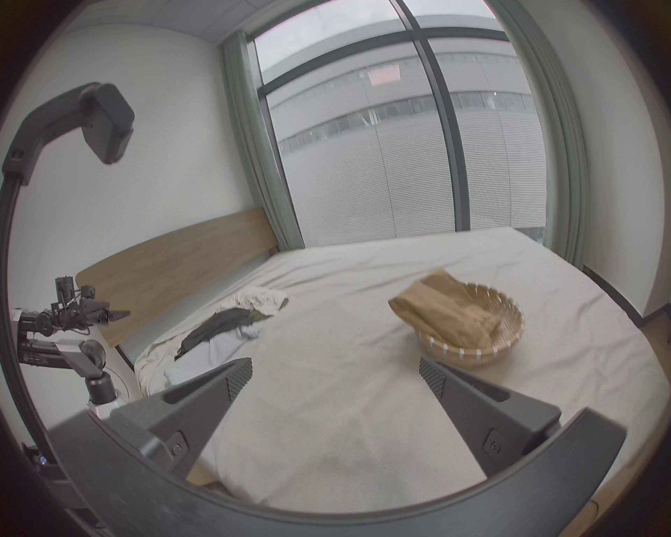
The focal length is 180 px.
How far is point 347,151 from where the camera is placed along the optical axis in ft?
4.232

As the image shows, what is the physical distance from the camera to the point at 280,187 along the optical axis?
1.436 meters

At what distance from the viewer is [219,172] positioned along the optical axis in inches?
48.18

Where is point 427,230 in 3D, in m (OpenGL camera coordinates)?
(0.738, 0.306, -1.316)

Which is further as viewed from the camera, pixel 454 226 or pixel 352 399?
pixel 454 226

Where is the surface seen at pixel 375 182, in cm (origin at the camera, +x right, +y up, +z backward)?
(32.1, 67.7, -132.3)

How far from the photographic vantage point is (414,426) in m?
0.236

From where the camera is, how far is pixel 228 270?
47.13 inches

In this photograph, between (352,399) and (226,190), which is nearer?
(352,399)

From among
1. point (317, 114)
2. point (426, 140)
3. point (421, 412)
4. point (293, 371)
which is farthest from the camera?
point (317, 114)

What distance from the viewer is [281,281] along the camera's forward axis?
1.009 m

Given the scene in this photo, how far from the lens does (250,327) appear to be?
0.620 m

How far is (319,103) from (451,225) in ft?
4.808

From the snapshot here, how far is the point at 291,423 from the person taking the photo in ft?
0.968

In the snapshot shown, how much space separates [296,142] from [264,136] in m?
0.278

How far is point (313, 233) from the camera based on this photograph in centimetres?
166.7

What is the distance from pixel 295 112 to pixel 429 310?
181.2 cm

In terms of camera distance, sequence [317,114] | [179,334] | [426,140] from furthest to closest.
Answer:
1. [317,114]
2. [426,140]
3. [179,334]

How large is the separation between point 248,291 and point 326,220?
0.990 metres

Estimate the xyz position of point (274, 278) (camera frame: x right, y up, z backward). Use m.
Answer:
(-0.370, -0.059, -1.082)

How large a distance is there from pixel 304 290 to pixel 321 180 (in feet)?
3.457

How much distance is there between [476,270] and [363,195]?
1.033 metres

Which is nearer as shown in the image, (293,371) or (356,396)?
(356,396)
